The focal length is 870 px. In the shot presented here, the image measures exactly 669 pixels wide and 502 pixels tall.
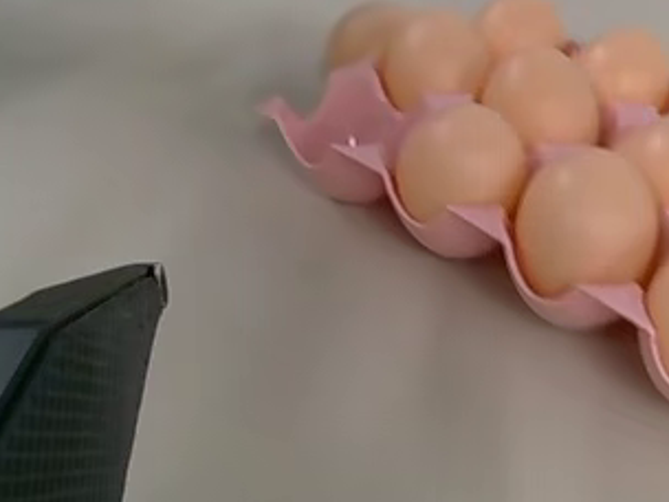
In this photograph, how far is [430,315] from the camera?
0.273 meters

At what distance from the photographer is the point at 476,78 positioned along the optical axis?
1.018ft

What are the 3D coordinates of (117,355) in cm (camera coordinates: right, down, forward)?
(-2.2, 1.1, 9.2)

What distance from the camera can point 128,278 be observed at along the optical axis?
9.8 centimetres

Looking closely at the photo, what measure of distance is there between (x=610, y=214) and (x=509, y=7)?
0.448 feet

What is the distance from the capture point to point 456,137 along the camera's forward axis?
27.1 centimetres

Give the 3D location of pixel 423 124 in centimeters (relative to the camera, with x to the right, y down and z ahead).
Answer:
(2.9, -4.1, 28.0)

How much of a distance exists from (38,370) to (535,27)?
307 millimetres

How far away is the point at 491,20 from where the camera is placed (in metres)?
0.343

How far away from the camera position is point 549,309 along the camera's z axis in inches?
9.90

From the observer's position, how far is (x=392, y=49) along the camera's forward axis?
0.314 m

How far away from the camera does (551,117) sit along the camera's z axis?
0.289 metres

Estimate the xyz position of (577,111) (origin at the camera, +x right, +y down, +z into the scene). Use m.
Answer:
(0.084, -0.048, 0.289)

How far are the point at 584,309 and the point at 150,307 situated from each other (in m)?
0.171

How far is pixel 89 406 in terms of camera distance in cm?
8.2
